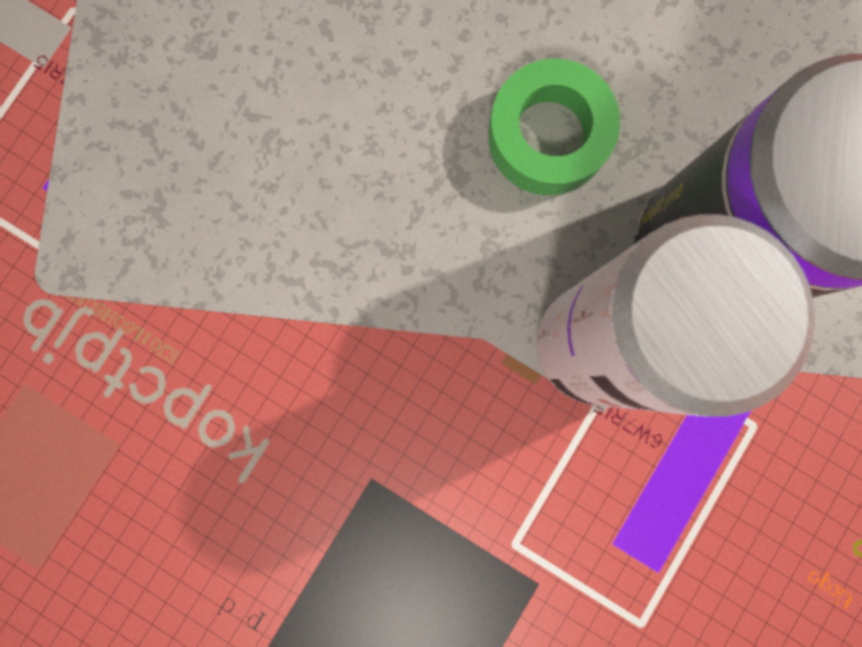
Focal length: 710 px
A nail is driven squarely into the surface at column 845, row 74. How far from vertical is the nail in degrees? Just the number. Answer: 0
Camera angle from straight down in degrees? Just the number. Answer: 5
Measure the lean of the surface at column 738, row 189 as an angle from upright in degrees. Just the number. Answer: 0
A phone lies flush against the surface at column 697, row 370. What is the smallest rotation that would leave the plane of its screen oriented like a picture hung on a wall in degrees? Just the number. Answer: 90
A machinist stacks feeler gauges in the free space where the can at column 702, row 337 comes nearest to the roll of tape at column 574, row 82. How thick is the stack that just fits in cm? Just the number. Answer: 4
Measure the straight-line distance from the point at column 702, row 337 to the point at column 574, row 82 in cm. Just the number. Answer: 17
